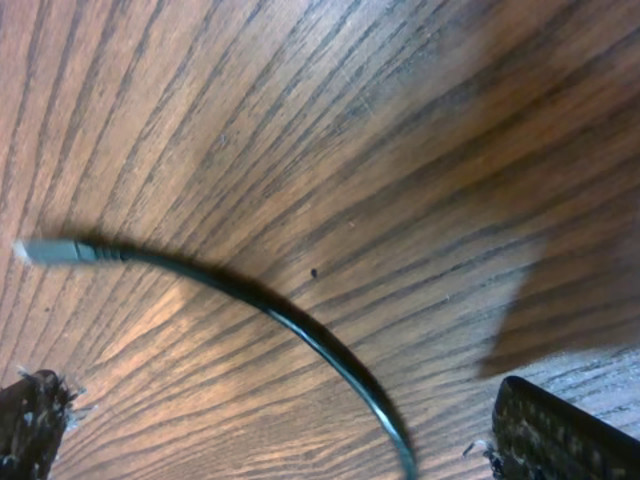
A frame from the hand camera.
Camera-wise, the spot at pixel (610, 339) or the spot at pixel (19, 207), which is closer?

the spot at pixel (610, 339)

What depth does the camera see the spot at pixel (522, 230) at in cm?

8.8 cm

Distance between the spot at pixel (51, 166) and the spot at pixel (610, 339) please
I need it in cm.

15.1 cm

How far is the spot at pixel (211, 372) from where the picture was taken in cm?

14.5 cm

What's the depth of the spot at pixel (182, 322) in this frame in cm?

13.8 cm

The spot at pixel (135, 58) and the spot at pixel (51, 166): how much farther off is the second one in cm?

2.7 cm

